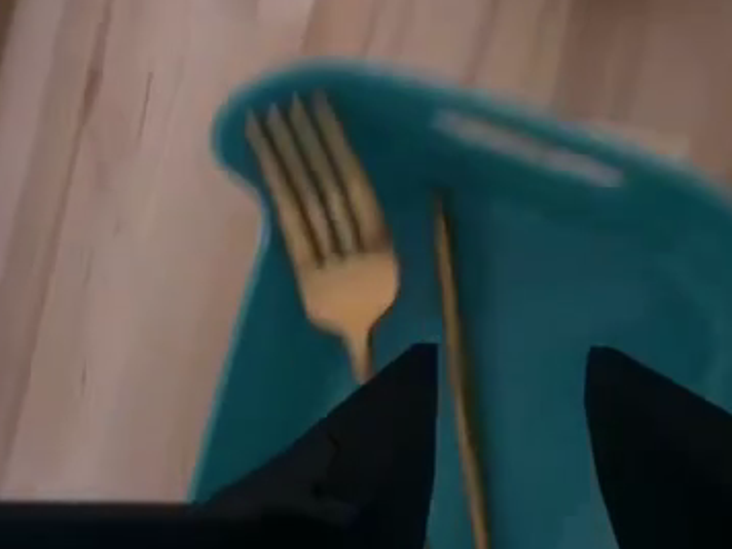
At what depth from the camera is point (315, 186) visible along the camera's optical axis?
16.4 cm

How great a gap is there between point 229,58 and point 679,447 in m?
0.226

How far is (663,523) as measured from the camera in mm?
73

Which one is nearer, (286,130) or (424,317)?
(286,130)

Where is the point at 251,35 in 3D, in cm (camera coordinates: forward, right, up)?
(25.1, -4.1, 8.7)

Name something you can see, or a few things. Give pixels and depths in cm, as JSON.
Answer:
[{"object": "thin gold handle", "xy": [459, 354], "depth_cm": 20.6}, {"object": "gold fork", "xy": [321, 223], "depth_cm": 16.7}]

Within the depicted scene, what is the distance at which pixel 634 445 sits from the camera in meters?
0.081

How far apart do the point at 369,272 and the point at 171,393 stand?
0.123 meters

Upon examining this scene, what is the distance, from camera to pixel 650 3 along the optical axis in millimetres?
194

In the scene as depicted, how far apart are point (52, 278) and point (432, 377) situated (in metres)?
0.231

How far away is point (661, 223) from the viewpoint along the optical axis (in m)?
0.172

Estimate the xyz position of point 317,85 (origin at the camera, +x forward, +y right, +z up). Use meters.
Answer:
(0.152, -0.010, 0.043)

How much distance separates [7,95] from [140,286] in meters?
0.106

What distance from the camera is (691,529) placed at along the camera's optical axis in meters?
0.066

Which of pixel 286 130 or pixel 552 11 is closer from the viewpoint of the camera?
pixel 286 130

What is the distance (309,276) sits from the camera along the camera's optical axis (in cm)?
17.1

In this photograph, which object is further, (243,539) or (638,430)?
(638,430)

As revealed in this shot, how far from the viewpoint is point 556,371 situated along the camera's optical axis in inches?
7.75
